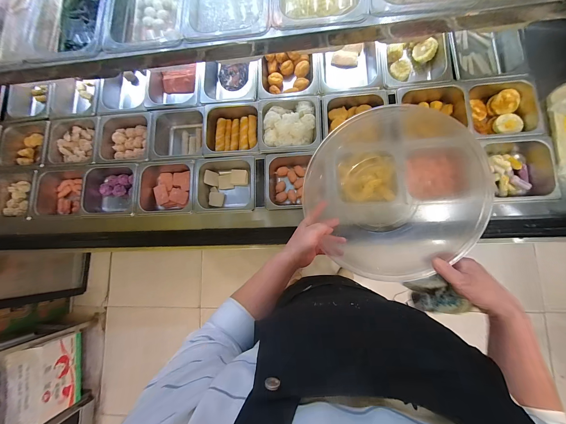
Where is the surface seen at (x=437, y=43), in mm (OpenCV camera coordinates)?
(424, -462, 651)

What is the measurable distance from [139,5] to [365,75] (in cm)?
61.9

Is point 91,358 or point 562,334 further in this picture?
point 91,358

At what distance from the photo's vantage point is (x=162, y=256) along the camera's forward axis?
166.1 centimetres

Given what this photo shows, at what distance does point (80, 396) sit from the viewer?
126.2 cm

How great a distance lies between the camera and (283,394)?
19.1cm

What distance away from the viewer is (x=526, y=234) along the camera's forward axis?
559 mm

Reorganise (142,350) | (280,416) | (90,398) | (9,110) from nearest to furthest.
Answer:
(280,416) < (9,110) < (90,398) < (142,350)

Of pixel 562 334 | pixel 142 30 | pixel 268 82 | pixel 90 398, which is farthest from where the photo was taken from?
pixel 90 398

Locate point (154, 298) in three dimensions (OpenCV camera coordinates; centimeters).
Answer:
(-88.3, 59.2, 163.3)

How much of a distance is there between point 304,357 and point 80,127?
1.00 metres

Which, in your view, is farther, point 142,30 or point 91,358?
point 91,358

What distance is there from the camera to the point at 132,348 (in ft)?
5.09

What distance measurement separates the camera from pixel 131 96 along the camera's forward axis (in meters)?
0.84

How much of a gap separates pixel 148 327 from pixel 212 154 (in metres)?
1.51

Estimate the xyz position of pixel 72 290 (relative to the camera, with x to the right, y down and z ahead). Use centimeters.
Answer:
(-133.1, 49.7, 150.0)

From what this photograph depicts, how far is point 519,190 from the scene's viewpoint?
0.60m

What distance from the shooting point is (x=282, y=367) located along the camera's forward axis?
0.21 m

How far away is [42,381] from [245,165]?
1.46 m

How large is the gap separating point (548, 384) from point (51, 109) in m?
1.35

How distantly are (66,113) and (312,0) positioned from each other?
870 millimetres

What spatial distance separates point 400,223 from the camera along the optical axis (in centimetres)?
50.7

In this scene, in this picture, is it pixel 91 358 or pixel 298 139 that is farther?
pixel 91 358
